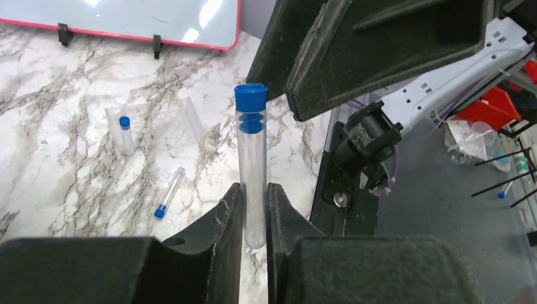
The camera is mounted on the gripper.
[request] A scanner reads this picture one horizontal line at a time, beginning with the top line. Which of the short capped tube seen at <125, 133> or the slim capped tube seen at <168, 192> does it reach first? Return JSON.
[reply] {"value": "the short capped tube"}
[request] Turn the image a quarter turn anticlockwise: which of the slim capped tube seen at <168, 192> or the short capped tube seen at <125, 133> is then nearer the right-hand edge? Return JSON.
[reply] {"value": "the slim capped tube"}
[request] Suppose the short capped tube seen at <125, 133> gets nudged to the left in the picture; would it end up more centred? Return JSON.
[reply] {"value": "no"}
